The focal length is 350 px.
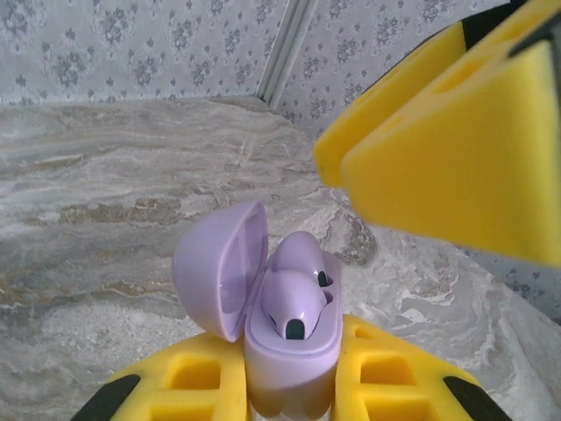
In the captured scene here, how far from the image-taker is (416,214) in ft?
0.22

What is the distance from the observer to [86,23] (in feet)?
1.48

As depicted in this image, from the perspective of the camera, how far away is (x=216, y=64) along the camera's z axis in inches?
25.93

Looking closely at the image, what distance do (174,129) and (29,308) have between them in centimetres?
33.4

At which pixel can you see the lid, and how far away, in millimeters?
(220, 272), 64 millimeters

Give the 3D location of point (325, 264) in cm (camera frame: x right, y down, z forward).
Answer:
(1.1, 1.4, 9.2)

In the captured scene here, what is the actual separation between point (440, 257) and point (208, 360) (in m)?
0.54

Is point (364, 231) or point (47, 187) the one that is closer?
point (47, 187)

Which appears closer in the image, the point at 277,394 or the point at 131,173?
the point at 277,394

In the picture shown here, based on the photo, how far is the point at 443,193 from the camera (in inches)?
2.38

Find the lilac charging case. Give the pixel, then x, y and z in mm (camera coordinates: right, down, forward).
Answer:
(263, 351), at (-4, 26, 64)

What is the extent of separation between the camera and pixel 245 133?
0.60 metres

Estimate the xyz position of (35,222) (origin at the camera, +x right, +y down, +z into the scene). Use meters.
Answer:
(-0.226, 0.010, 0.308)

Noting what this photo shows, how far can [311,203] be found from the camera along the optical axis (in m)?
0.51

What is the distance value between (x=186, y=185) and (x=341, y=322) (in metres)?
0.39

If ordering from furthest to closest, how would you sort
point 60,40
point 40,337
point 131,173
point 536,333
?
point 536,333, point 60,40, point 131,173, point 40,337

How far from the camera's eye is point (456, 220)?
0.201ft

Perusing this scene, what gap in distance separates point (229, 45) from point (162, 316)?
0.55 meters

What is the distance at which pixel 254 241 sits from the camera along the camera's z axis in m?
0.09
